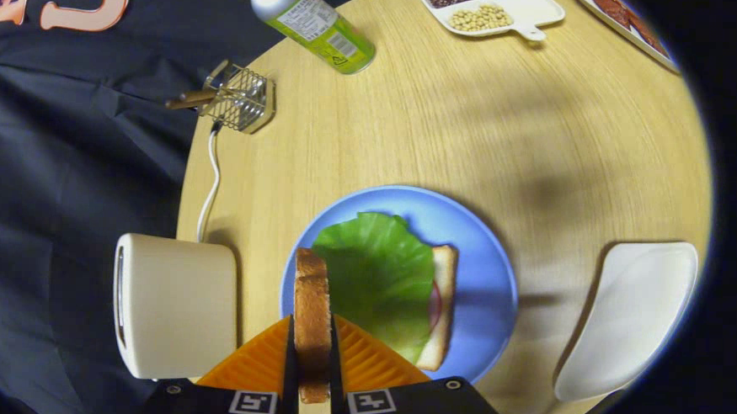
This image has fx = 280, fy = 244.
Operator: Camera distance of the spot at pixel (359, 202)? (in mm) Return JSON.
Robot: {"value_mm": 230}
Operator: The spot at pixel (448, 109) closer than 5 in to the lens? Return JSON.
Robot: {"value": false}
